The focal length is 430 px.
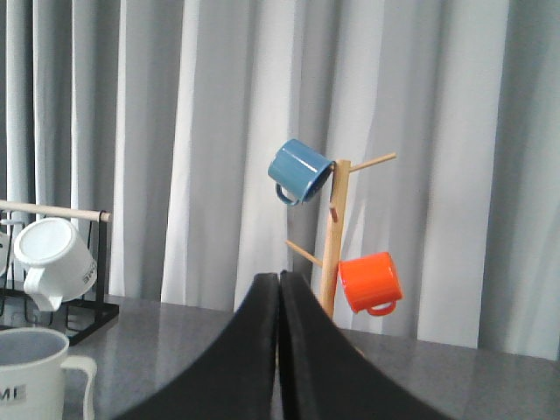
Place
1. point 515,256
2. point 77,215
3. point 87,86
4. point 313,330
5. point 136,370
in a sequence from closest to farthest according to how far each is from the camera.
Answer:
point 313,330 → point 136,370 → point 77,215 → point 515,256 → point 87,86

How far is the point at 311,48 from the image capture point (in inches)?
28.23

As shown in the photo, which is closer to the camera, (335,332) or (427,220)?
(335,332)

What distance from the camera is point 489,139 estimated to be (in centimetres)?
64.9

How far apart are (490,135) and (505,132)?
4.6cm

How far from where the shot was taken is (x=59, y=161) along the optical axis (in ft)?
2.64

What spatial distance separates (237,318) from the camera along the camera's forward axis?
0.09 m

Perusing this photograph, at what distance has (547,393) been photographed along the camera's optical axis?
579mm

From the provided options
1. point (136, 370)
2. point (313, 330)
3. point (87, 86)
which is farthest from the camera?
point (87, 86)

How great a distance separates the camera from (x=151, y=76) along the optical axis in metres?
0.77

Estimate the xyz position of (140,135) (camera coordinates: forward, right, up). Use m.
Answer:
(0.769, -0.243, 0.115)

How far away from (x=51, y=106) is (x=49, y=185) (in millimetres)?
144

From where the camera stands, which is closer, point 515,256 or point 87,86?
point 515,256

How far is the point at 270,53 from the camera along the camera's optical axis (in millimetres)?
713

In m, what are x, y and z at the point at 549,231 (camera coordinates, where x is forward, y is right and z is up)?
(0.659, 0.412, -0.048)

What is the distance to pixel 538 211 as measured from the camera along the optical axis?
66.1 cm

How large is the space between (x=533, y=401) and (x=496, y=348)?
15.7 centimetres

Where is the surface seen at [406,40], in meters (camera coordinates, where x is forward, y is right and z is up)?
(0.661, 0.197, 0.242)

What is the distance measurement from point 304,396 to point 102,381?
0.54 m

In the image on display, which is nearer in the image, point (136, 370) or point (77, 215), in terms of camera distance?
point (136, 370)

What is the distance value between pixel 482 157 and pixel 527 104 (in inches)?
4.24

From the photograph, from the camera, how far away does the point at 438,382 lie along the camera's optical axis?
22.90 inches

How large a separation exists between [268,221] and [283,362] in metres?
0.65
